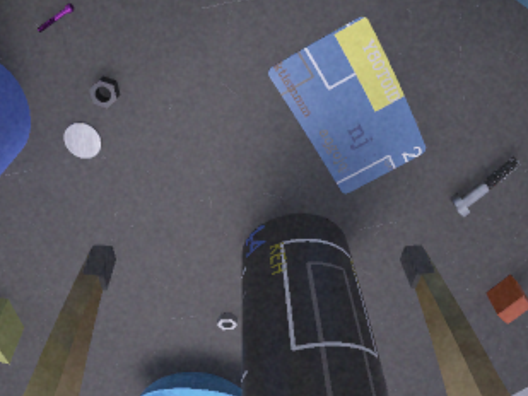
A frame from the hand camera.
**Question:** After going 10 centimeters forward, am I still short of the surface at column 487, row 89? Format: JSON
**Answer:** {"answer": false}

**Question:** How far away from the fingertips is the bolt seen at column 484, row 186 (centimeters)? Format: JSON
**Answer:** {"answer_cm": 15.7}

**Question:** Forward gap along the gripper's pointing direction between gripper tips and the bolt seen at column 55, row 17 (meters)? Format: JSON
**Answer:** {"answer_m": 0.080}

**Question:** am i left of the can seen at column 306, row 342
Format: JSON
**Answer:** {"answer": true}

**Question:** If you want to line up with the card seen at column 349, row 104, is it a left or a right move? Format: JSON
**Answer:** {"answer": "right"}

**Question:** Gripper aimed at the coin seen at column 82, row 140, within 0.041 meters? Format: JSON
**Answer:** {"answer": false}

